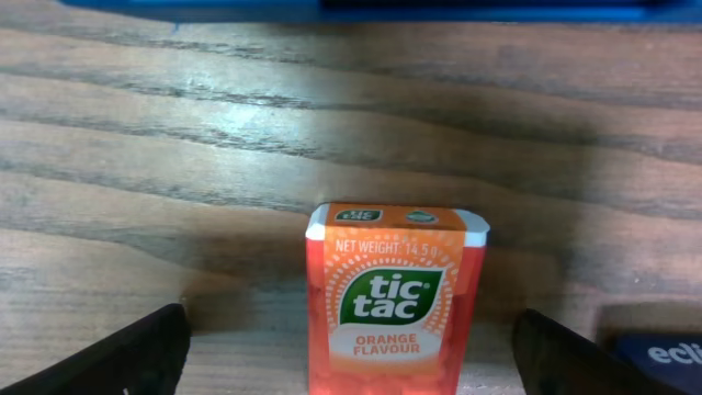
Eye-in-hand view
Input: Could you estimate how far the table located at (219, 131) is from the camera?
Output: 84 mm
Input: Could you estimate how far the blue pack located at (661, 353) is from the camera?
Output: 89 mm
Input: Could you estimate how far the orange box located at (396, 296) is from the camera?
Output: 79 mm
Input: Could you estimate how far the point at (26, 357) is from the camera?
Output: 105 mm
Input: Could you estimate how far the point at (681, 285) is from the camera?
Output: 92 mm
